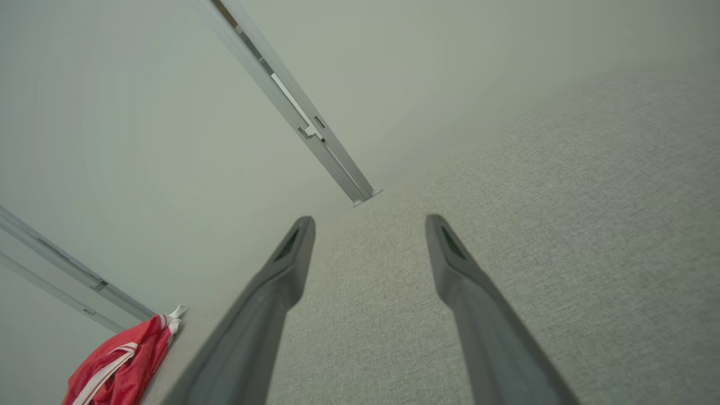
Prompt: Give the depth of the spot at pixel (90, 117) relative to the camera. Answer in m.
Response: 0.706

Prompt: Give the depth of the spot at pixel (666, 296) relative to the camera. Answer in m.
Response: 0.160

Prompt: Give the depth of the spot at pixel (460, 142) relative to the camera. Answer in m.
Response: 0.734

